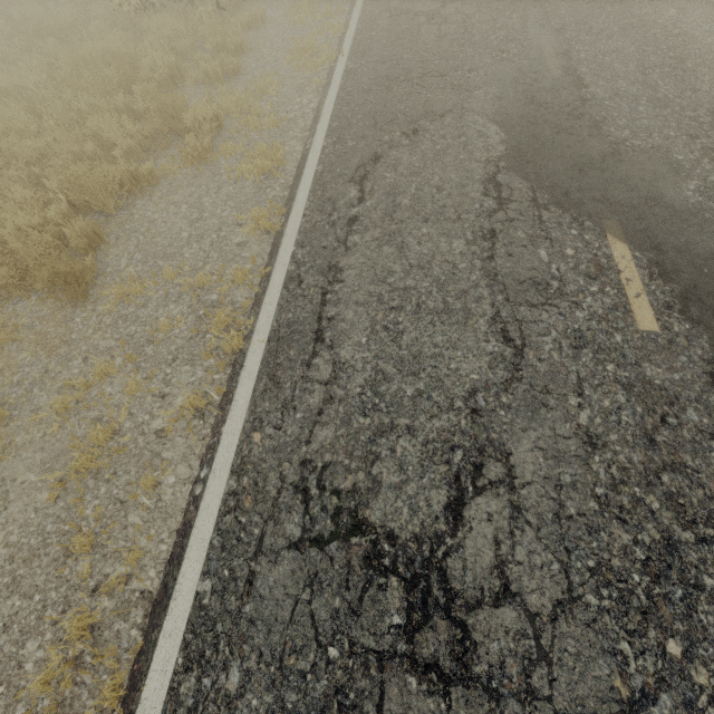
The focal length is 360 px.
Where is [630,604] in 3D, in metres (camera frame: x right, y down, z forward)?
(1.72, 1.56, 2.25)

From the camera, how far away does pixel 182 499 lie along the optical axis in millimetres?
2961

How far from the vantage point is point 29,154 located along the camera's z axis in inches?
212

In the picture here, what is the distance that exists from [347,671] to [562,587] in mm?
1468

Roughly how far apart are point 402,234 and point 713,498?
11.5 feet

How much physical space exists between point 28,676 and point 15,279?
411 centimetres

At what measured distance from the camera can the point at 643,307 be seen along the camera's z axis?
3363 millimetres

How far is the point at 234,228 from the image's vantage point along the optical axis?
470cm

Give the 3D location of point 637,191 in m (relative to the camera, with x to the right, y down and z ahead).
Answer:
(3.30, -1.95, 4.20)

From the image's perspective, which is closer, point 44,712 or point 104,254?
point 44,712

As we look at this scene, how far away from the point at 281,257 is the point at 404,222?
1.51 m

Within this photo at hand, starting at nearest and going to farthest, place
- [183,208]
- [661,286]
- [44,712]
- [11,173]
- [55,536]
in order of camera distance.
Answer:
[44,712]
[55,536]
[661,286]
[183,208]
[11,173]

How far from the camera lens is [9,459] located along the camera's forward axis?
328 cm

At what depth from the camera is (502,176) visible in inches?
177

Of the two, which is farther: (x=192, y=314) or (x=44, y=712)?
(x=192, y=314)

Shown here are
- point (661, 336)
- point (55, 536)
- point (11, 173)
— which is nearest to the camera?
point (55, 536)

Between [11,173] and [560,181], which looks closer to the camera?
[560,181]

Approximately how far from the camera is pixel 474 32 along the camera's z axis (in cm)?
675

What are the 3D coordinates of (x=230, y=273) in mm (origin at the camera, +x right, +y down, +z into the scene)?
(-1513, -993, 4266)

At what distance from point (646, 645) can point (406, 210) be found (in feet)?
14.1

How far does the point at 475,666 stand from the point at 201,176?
6.37 metres

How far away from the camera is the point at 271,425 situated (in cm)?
310

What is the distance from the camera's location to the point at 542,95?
543 centimetres
